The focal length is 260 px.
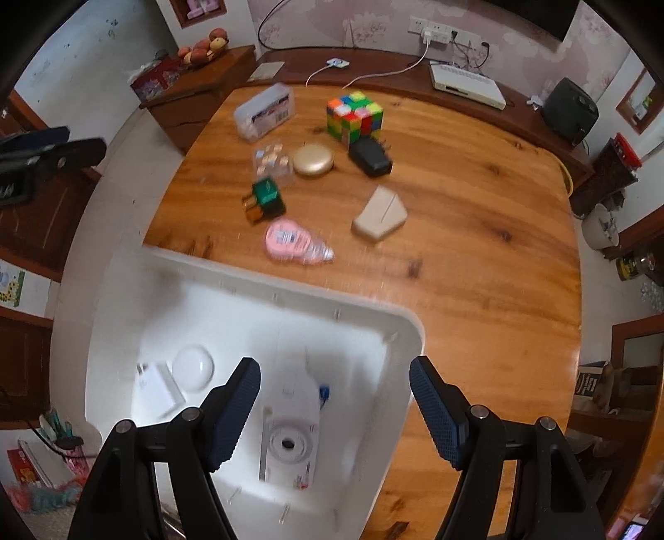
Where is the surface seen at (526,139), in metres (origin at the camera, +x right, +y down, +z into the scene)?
(0.786, -0.639, 0.693)

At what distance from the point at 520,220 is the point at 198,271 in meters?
0.384

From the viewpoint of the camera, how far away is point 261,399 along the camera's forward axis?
0.235 metres

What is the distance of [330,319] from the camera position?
245 millimetres

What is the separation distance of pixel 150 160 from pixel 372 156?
5.335ft

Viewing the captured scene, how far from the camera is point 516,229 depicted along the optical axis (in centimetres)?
26.6

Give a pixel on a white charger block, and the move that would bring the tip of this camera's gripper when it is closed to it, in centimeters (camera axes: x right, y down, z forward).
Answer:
[156,384], offset (-19.5, 6.1, 8.4)

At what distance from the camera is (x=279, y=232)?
0.254 metres

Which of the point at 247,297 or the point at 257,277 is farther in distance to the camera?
the point at 247,297

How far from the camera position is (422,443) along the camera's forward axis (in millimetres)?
220

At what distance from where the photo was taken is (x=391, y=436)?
0.159m

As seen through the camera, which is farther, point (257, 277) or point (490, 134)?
point (490, 134)

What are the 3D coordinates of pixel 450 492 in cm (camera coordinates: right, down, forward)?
(13.0, 22.5, 20.3)

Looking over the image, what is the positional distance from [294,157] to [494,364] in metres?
0.333

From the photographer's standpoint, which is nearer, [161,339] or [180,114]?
[161,339]

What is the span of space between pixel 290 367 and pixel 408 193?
23.2 cm

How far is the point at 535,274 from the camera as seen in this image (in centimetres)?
25.2

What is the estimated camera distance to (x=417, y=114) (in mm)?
311

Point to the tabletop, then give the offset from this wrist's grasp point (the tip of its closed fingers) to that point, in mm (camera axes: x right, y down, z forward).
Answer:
[477,258], offset (161, -77, 130)
